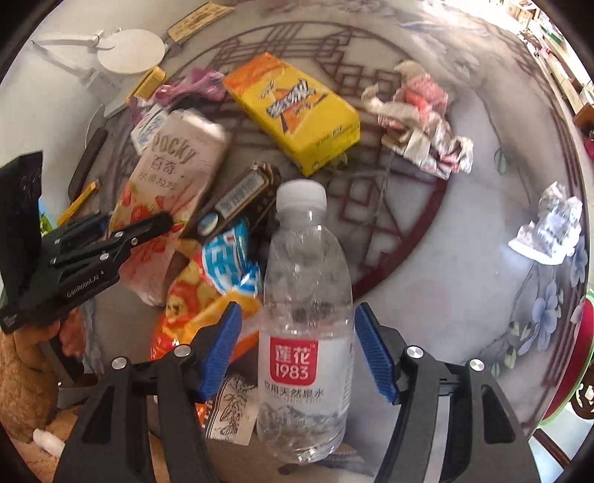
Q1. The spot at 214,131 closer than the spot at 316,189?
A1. no

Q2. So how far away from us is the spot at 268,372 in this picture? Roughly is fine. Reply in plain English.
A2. 10 centimetres.

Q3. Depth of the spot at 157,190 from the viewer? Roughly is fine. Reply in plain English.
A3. Somewhere near 15 centimetres.

